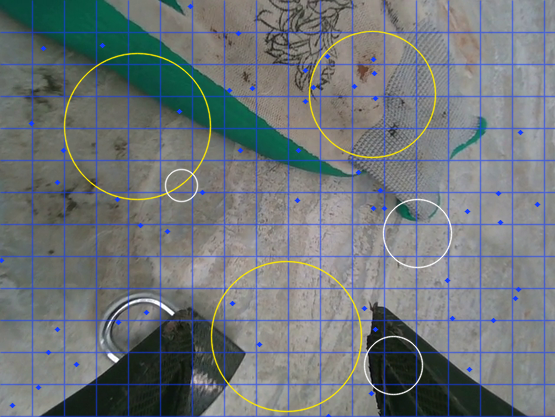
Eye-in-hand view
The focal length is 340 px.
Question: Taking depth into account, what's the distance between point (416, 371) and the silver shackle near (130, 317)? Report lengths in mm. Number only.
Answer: 95

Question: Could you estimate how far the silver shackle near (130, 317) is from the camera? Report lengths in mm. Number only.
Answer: 118

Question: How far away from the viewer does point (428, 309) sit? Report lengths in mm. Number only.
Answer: 194

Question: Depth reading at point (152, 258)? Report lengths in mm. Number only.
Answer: 121

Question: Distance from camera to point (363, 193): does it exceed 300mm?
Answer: no

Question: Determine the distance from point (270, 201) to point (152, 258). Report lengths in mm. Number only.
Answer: 51

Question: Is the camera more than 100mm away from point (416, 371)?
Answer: no

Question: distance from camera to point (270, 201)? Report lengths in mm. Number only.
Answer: 141

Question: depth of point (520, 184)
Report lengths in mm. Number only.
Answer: 230

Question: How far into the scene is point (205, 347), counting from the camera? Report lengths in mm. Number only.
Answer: 121

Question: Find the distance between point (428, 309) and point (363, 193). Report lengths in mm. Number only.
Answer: 85

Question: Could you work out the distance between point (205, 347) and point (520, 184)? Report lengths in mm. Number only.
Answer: 230

